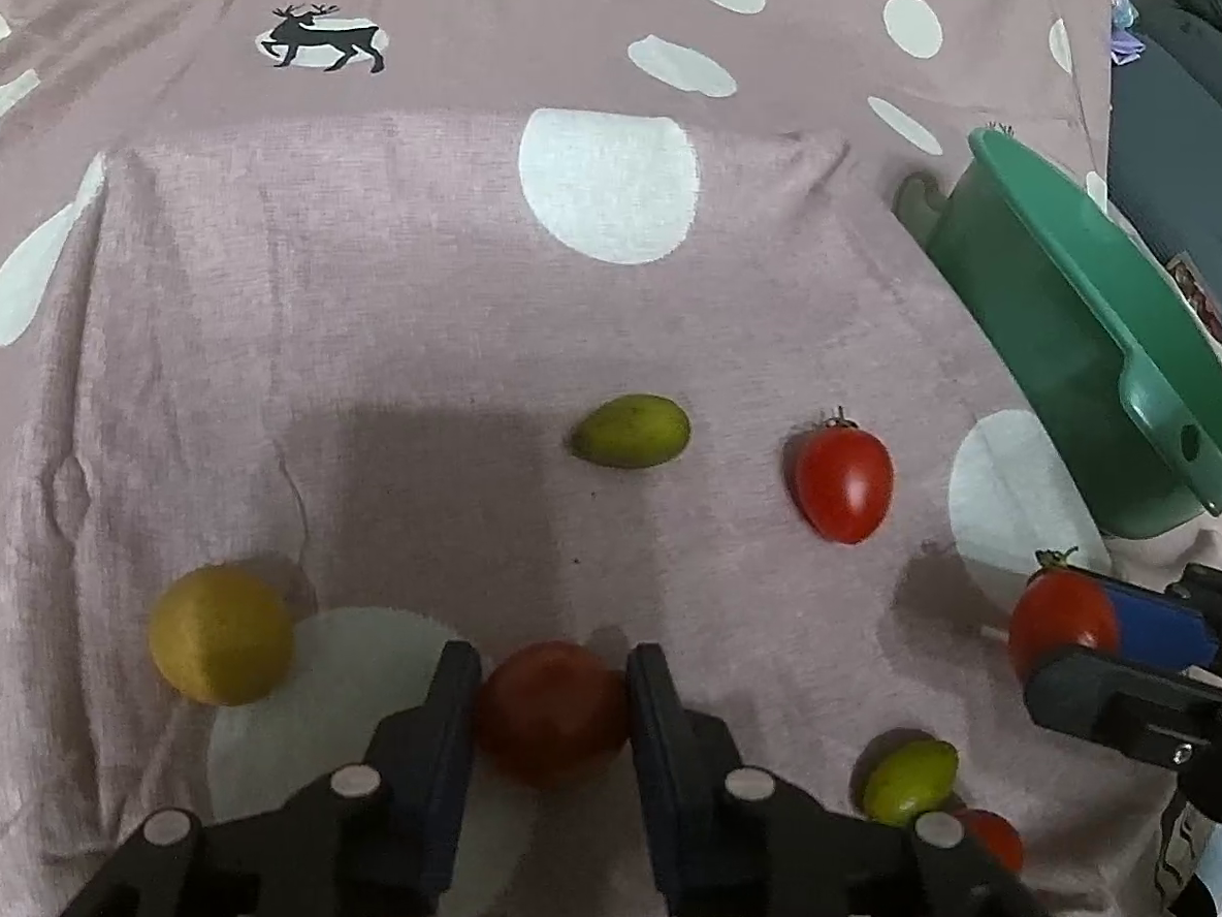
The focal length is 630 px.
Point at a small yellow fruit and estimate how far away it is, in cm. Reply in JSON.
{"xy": [223, 638], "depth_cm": 10.0}
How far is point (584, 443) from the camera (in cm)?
15.5
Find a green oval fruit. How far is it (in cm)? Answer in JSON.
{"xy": [636, 429], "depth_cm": 15.0}
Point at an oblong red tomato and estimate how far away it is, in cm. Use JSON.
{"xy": [549, 722], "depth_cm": 10.5}
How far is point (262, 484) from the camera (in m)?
0.133
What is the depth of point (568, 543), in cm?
14.8
